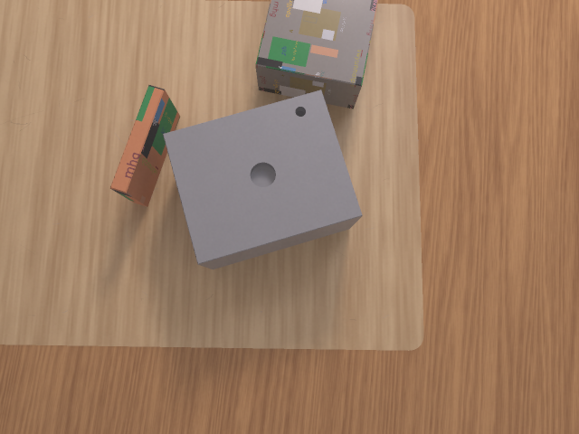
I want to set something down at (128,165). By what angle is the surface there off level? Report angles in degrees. 1
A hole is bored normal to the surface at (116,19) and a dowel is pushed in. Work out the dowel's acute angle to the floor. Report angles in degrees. 90
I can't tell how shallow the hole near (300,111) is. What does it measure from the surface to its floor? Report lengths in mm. 8
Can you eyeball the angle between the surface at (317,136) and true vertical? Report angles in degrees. 90
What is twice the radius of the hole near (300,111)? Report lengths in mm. 7
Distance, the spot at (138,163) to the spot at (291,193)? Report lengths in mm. 110
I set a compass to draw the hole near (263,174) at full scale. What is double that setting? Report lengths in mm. 17
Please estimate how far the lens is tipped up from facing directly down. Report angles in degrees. 9
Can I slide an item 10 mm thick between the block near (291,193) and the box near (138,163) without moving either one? yes
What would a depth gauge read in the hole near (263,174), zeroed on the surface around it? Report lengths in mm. 6
